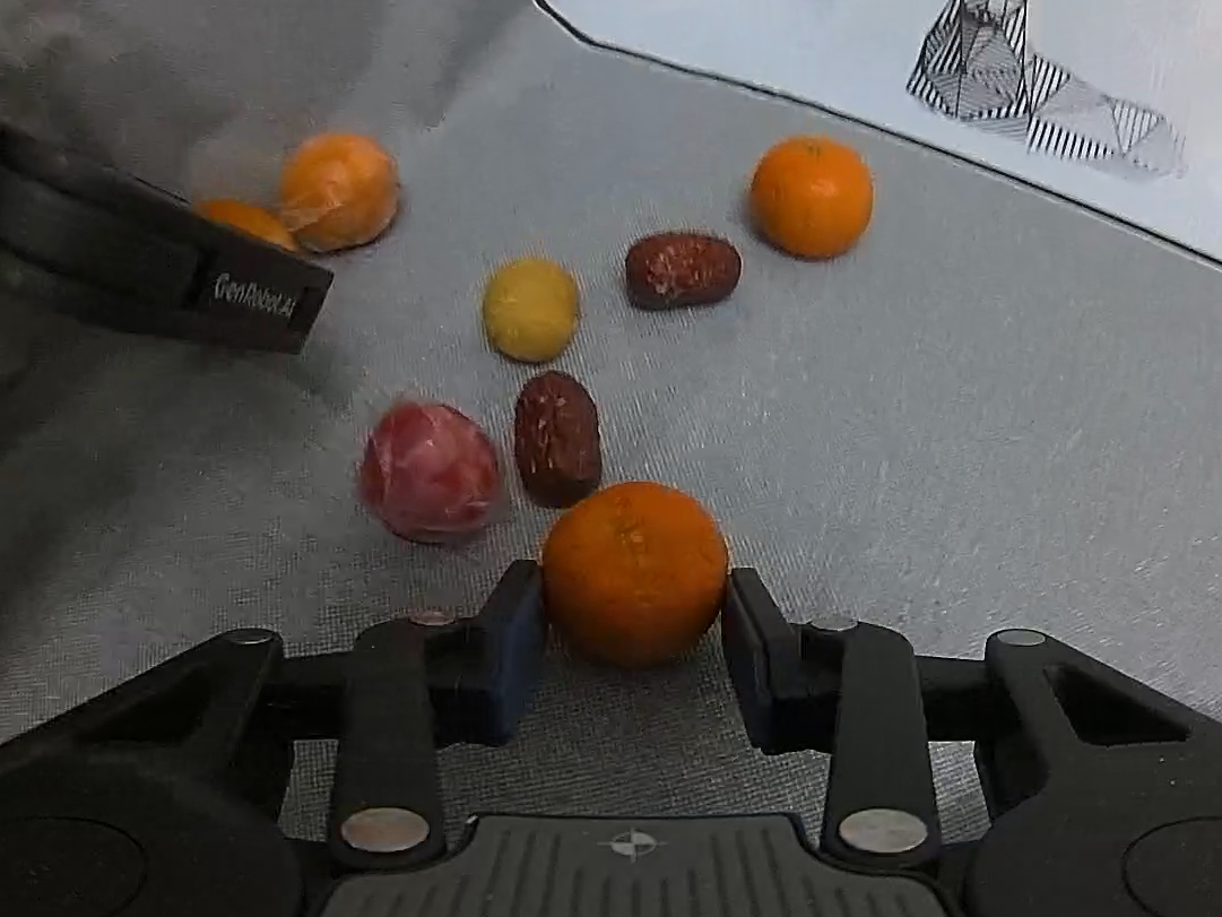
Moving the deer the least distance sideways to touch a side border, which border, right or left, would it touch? right
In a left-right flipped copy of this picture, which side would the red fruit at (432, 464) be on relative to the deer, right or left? right
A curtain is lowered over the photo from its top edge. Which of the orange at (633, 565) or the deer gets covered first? the deer
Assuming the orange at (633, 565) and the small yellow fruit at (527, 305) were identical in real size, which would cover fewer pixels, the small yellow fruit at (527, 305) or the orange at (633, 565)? the small yellow fruit
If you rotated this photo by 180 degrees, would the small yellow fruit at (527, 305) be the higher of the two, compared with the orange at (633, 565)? no
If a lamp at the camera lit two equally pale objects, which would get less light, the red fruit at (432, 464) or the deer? the deer
